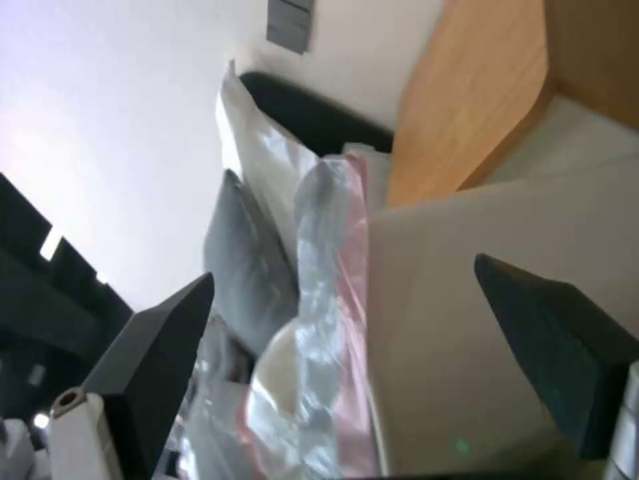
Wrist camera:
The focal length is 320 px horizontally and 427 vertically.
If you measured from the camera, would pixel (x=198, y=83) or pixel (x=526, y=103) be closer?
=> pixel (x=526, y=103)
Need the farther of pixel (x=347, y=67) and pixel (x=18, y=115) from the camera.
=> pixel (x=18, y=115)
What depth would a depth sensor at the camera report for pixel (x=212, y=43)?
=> 75.6 cm
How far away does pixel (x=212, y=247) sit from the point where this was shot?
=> 79.8 cm
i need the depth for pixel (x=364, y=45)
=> 67.9 cm
